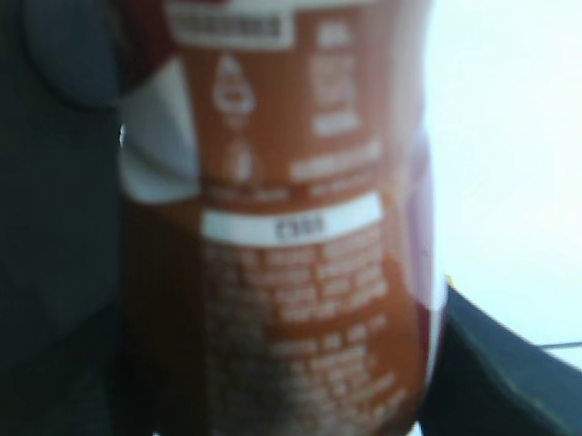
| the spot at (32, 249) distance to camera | 240 millimetres |
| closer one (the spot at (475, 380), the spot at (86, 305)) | the spot at (475, 380) |
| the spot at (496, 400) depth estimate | 68 millimetres |
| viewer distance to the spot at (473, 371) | 74 millimetres |
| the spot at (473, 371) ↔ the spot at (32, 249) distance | 236 millimetres |
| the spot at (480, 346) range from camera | 74 millimetres |
